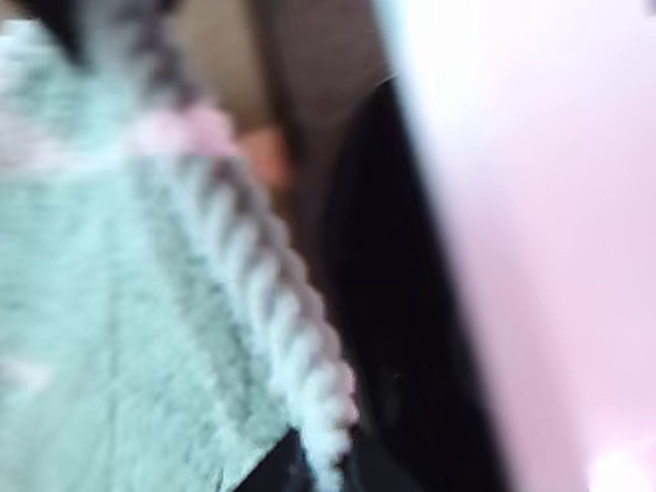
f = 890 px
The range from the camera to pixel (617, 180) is 0.197 metres.
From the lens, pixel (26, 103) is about 0.196 metres away.
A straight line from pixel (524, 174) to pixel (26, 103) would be 0.111 metres long.
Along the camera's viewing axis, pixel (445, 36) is 0.208 metres out.
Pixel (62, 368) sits 0.190 metres from the camera.
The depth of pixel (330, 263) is 0.210 metres.
